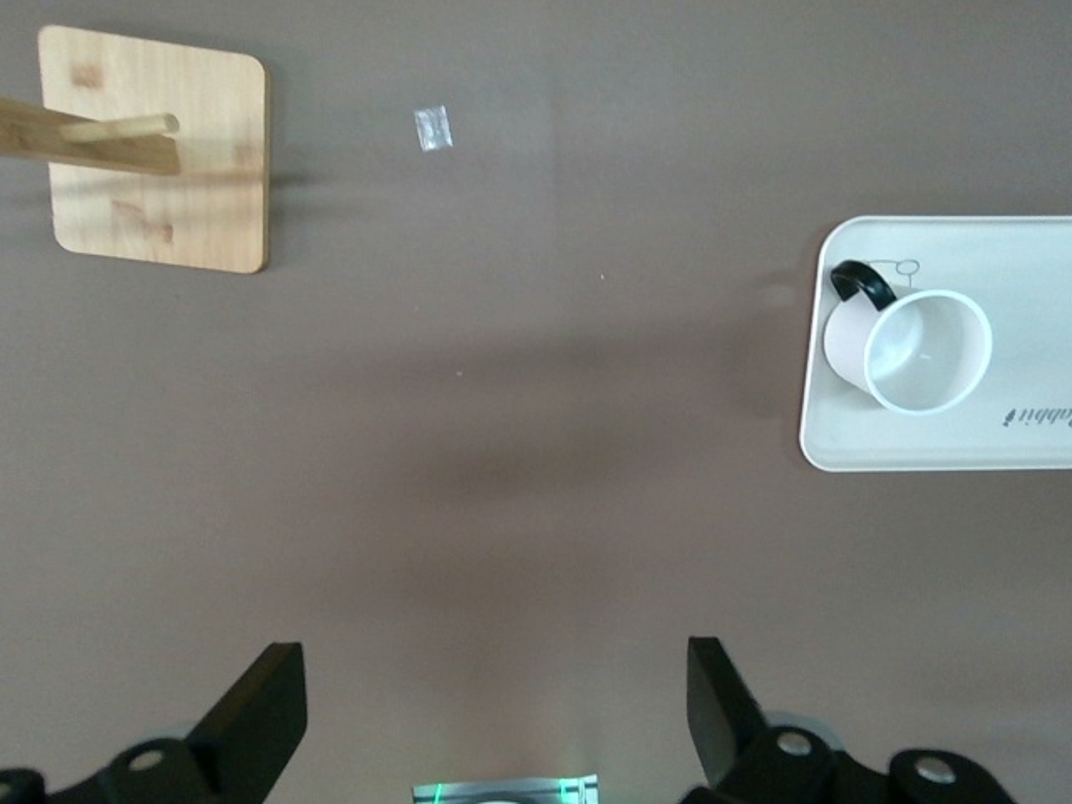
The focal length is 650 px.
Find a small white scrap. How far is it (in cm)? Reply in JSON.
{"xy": [432, 126], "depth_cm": 49.9}
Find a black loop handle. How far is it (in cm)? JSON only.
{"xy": [855, 277], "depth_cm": 47.7}
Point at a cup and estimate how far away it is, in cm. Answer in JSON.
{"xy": [913, 350], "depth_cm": 55.7}
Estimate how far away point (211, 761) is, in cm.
11.1
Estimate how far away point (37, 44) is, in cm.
47.7
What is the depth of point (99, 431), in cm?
55.9
